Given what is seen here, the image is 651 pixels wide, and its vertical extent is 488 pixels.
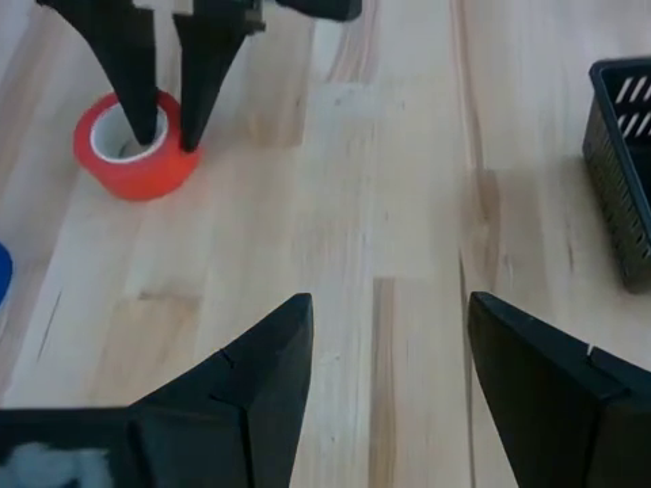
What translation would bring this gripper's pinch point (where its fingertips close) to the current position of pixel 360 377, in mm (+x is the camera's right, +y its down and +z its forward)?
(-3, 44, 97)

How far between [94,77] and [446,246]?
25.6 centimetres

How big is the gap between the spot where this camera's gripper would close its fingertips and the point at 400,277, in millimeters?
115

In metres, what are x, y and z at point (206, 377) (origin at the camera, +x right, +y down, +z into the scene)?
(-0.018, 0.020, 0.068)

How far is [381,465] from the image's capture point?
18.9cm

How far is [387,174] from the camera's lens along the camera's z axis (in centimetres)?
24.6

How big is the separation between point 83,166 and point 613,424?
10.41 inches

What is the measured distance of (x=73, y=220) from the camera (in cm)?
26.0

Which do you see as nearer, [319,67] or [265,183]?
[265,183]

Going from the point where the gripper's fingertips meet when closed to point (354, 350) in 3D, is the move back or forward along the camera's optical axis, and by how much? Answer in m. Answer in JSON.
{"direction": "forward", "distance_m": 0.102}

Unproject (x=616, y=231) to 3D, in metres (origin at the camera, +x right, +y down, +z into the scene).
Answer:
(0.138, -0.006, 0.199)

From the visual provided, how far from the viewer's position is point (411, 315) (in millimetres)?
213

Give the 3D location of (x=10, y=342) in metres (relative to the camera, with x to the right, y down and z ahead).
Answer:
(-0.159, 0.050, 0.235)

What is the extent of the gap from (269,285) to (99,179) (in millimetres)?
113

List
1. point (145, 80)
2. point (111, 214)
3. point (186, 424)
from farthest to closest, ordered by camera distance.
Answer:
point (111, 214) > point (145, 80) > point (186, 424)

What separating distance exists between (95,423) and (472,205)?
0.221 m

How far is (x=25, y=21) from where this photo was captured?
0.335 metres

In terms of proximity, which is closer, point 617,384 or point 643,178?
point 617,384

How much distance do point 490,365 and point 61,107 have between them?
12.25 inches

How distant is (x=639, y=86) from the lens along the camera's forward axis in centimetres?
19.9

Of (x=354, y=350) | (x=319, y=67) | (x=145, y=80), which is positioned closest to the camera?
(x=354, y=350)

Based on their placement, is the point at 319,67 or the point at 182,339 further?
the point at 319,67

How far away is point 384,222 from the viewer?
234mm

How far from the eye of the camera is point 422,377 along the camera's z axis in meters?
0.201

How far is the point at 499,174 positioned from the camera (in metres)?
0.237

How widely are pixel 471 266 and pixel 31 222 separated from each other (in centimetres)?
24.5

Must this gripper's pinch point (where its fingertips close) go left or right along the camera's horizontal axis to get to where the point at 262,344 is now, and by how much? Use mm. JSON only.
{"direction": "left", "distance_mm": 30}
